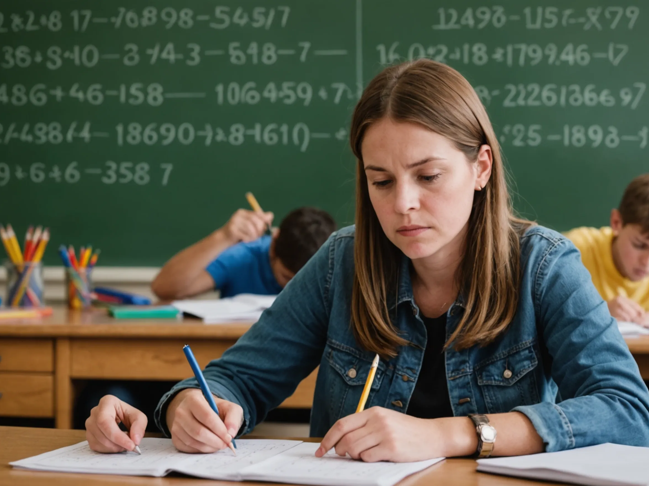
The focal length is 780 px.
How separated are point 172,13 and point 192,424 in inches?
107

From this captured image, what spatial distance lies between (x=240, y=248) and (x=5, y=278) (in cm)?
125

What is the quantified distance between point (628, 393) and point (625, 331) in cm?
110

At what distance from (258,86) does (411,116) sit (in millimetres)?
2289

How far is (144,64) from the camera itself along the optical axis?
134 inches

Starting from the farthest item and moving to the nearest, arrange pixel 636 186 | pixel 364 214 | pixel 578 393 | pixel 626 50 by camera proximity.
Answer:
pixel 626 50 → pixel 636 186 → pixel 364 214 → pixel 578 393

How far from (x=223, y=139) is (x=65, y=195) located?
2.44 feet

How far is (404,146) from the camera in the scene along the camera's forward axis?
1.13 m

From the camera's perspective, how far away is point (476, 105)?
1200 millimetres

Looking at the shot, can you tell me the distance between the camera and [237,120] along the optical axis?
3361 millimetres

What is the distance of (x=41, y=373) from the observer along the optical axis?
2280mm

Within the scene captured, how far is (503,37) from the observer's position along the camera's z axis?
317 cm

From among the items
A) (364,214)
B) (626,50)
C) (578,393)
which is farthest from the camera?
(626,50)

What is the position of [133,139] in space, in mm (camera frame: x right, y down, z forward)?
(-821, -445, 3422)

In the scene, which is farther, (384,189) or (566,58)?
(566,58)

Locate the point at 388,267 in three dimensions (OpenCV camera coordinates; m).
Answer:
(0.11, 0.04, 1.31)

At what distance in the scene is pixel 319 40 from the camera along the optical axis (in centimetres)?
329

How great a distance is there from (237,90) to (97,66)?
2.06 ft

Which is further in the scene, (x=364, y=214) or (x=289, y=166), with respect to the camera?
(x=289, y=166)

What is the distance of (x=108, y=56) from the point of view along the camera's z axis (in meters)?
3.43

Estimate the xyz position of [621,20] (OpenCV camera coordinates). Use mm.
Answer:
(1192, -895, 3095)

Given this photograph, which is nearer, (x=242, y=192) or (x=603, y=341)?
(x=603, y=341)

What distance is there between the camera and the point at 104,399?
107 centimetres
